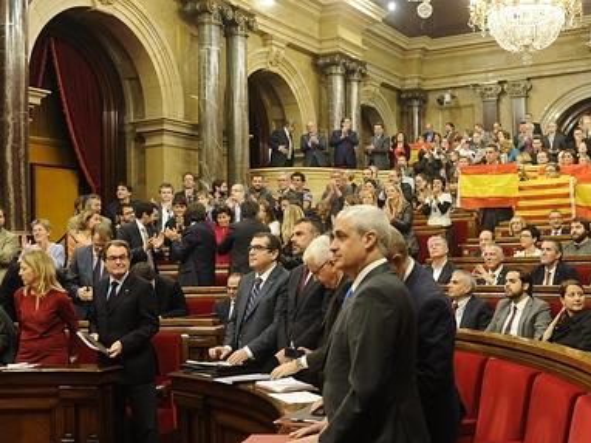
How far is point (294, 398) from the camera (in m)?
3.25
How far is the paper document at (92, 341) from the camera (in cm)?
403.5
